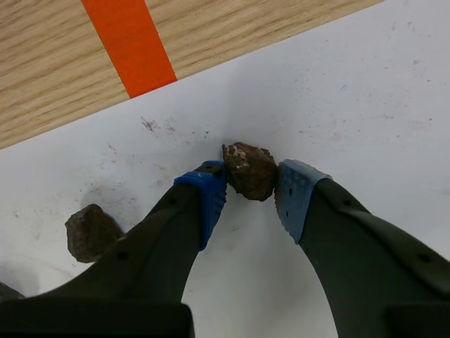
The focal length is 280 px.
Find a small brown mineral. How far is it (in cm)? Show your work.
Position in the image: (249, 170)
Endpoints: (226, 171), (277, 171)
Apparent span = 277 - 226 = 51 px
True span: about 2.4 cm
Distance = focal length * true span / apparent span = 280 * 2.4 / 51 = 13.2 cm
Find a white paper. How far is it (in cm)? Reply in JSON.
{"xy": [365, 92], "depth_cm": 10.7}
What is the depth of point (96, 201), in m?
0.129
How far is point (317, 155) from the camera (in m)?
0.119
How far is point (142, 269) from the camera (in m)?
0.071
